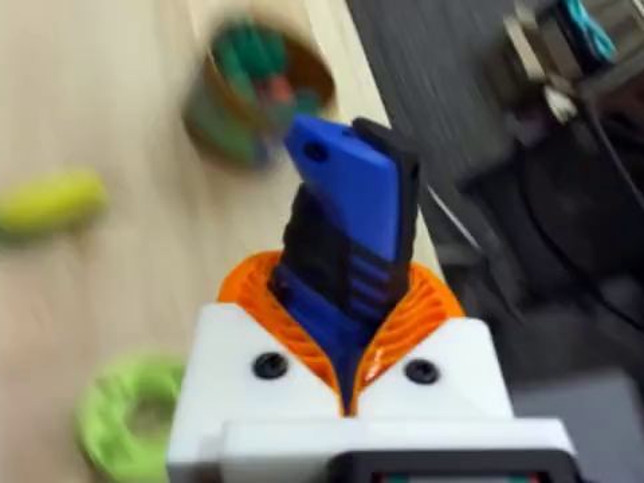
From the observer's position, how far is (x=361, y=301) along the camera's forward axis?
16.8 centimetres

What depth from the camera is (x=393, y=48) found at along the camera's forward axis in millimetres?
2487

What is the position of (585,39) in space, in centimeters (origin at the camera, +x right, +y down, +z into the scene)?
(152.2, -116.8, 276.9)

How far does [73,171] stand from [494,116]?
270.3cm

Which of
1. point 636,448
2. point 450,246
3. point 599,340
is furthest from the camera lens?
point 599,340

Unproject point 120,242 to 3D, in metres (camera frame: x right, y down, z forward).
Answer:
(-0.171, 0.000, 0.422)

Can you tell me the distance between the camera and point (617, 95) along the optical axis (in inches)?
110.04

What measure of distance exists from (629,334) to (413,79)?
166.7 cm

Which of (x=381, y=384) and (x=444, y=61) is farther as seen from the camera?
(x=444, y=61)

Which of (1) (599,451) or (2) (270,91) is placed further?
(1) (599,451)

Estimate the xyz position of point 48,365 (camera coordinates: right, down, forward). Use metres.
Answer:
(-0.192, 0.088, 0.354)

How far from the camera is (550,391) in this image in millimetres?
1399

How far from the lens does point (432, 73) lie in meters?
2.591

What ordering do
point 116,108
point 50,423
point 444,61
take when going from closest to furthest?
point 50,423
point 116,108
point 444,61

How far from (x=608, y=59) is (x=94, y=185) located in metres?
3.238

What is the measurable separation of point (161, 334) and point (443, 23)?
9.929 ft

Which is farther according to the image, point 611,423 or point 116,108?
point 611,423

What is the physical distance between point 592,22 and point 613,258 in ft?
7.923

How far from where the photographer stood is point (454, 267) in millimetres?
1884

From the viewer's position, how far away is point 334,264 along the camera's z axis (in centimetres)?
16.8

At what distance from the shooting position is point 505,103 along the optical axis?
289.8 centimetres

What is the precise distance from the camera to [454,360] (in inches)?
5.39

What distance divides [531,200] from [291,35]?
1.080 meters
